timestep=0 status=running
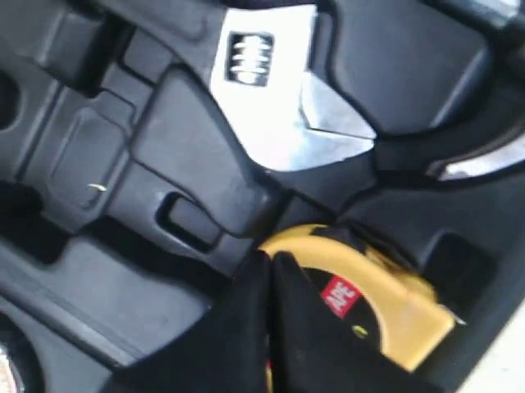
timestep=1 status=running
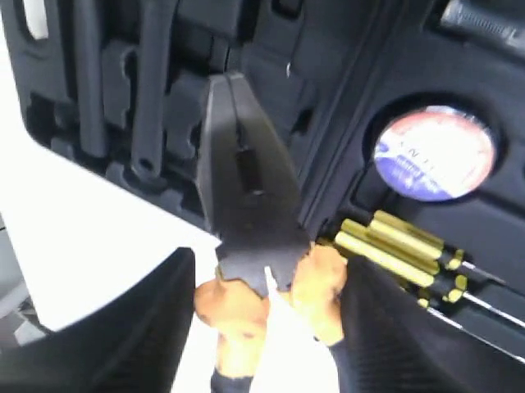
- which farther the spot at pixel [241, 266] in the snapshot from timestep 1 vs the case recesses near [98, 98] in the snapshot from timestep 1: the case recesses near [98, 98] in the snapshot from timestep 1
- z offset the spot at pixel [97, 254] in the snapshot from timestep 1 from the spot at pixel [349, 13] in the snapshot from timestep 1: 0.26 m
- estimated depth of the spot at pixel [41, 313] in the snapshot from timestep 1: 0.59 m
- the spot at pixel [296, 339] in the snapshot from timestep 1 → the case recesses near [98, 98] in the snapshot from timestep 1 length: 0.26 m
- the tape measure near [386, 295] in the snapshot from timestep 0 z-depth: 0.11 m
